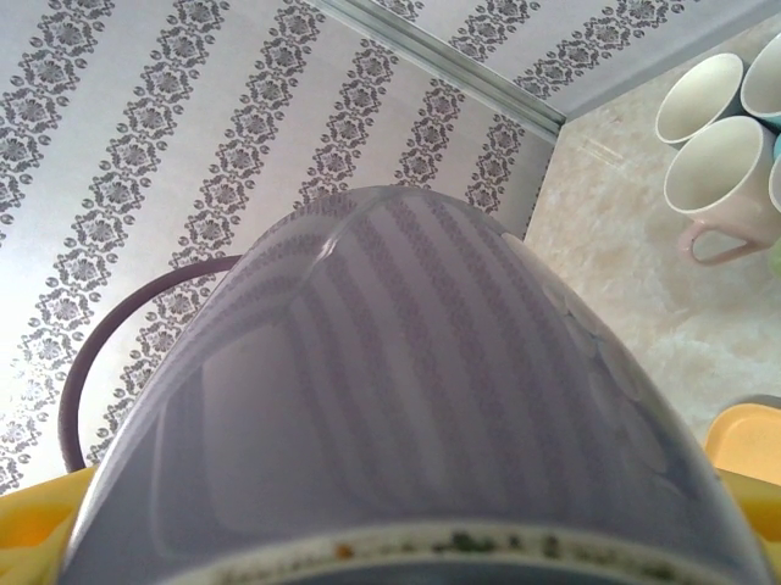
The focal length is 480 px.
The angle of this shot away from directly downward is 74 degrees.
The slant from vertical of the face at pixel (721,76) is 49 degrees.
